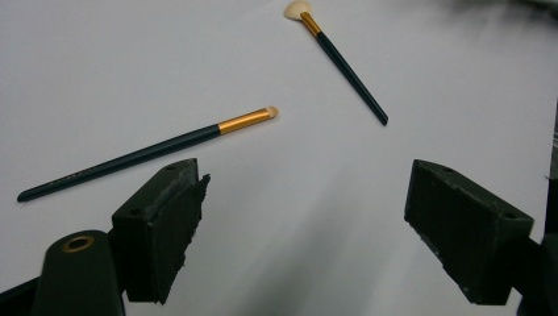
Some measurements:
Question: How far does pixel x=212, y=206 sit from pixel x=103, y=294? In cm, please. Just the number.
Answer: 10.5

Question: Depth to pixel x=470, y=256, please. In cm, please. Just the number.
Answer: 7.2

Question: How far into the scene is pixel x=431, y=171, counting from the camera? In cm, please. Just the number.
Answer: 8.6

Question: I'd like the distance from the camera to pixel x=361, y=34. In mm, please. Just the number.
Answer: 270

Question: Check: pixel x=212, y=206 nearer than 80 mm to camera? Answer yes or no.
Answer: no

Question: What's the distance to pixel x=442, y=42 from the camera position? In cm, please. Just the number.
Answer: 27.6

